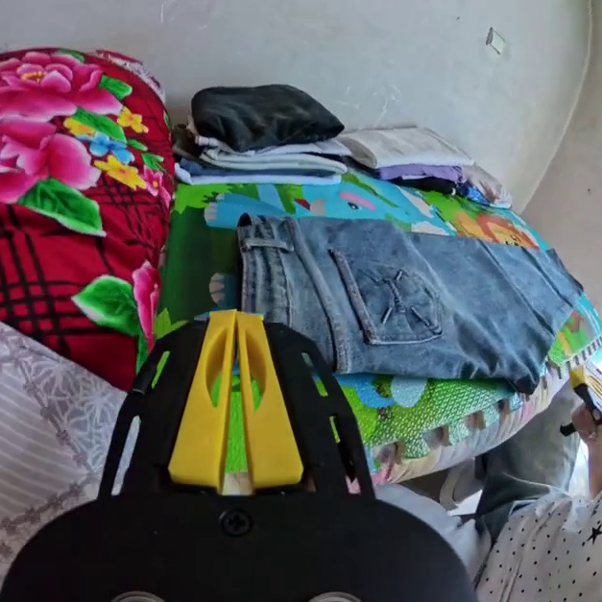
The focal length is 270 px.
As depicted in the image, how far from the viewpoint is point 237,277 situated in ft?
1.368

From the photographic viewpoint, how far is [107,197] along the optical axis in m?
0.264

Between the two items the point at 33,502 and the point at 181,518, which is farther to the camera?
the point at 33,502

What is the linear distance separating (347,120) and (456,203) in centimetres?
57.6

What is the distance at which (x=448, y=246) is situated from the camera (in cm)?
67.7

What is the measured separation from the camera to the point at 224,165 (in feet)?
1.943

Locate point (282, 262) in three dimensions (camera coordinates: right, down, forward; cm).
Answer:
(-2.8, -6.1, 43.0)

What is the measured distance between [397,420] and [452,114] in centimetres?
151.6

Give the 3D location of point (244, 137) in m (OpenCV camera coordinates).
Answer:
(-0.114, -0.372, 0.546)

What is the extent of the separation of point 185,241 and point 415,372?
433 mm

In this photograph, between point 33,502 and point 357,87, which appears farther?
point 357,87

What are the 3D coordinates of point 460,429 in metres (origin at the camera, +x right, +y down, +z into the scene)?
(0.262, 0.196, 0.370)

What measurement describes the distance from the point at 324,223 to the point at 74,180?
447mm

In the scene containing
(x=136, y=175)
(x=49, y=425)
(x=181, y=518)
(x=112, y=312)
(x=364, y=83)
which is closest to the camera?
(x=181, y=518)

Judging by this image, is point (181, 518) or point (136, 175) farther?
point (136, 175)

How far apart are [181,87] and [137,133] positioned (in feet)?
1.786

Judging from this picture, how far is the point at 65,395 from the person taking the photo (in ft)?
0.435

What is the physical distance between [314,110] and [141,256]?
0.651m

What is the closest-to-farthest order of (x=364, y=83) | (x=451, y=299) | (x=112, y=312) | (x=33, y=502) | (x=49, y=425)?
(x=33, y=502) → (x=49, y=425) → (x=112, y=312) → (x=451, y=299) → (x=364, y=83)

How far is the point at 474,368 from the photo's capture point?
1.380 ft

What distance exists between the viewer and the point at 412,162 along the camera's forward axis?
0.882 metres

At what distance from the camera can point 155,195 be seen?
37.8 cm

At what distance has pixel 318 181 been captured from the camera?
72.6 cm
